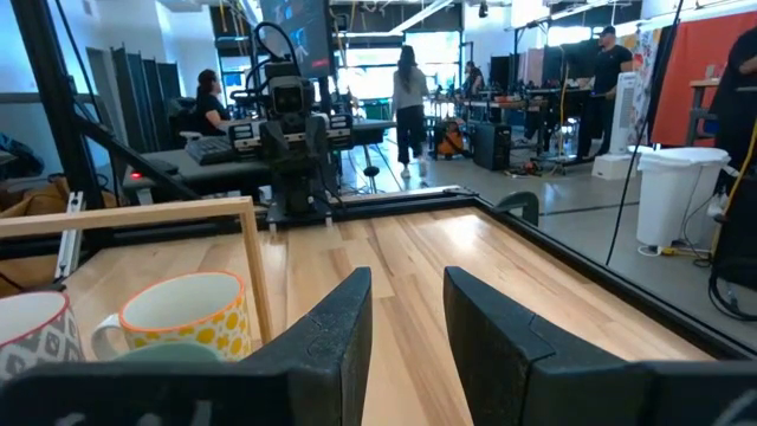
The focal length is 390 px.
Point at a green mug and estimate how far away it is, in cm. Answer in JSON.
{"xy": [180, 350], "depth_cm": 23.8}
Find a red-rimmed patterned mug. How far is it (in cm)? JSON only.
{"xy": [40, 341], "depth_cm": 25.7}
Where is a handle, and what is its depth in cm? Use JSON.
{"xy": [98, 337], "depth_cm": 27.5}
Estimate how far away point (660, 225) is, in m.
2.482
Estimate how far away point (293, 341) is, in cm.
6.4
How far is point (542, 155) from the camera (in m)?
4.963
